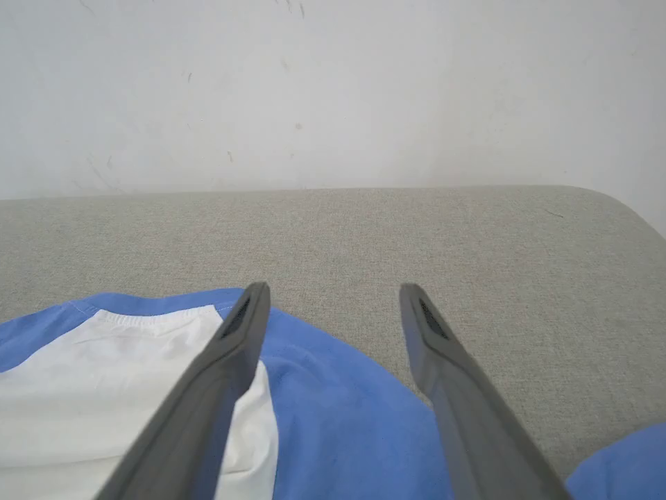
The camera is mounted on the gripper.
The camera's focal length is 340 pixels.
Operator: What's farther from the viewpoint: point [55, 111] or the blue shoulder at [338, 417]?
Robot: Point [55, 111] lies farther out.
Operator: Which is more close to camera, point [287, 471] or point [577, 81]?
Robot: Point [287, 471] is closest.
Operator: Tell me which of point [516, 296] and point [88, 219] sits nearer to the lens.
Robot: Point [516, 296] is closest.
